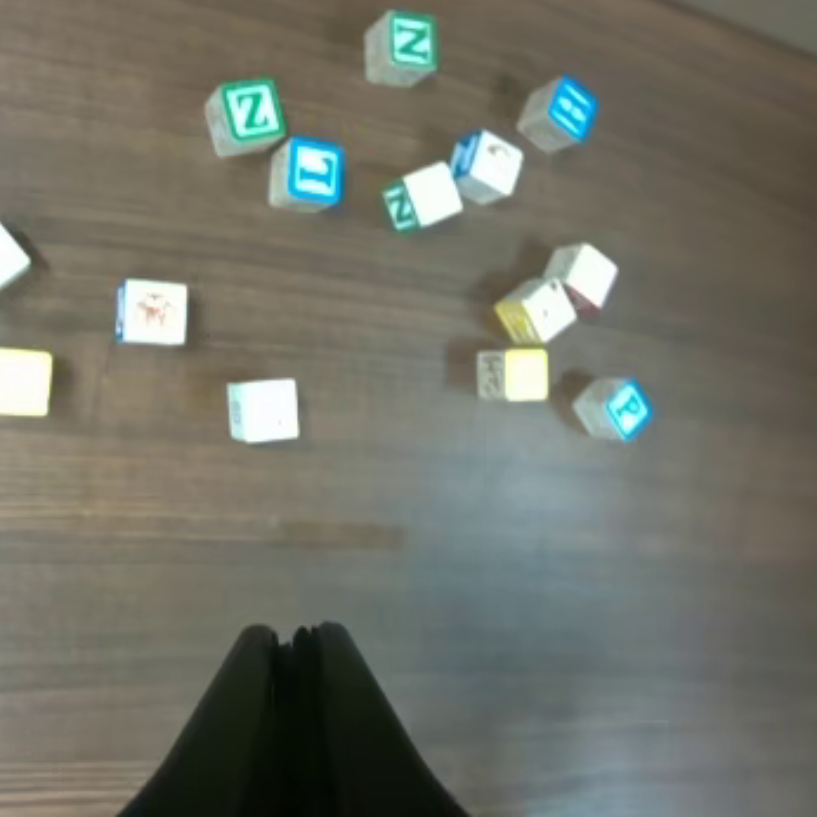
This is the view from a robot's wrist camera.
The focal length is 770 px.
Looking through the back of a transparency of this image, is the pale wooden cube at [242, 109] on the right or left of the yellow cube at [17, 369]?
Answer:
left
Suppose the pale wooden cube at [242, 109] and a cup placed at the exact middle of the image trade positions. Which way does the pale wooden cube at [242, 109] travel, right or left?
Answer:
right
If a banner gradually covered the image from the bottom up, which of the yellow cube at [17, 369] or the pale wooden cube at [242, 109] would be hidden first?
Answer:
the yellow cube
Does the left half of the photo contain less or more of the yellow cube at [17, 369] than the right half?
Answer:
more
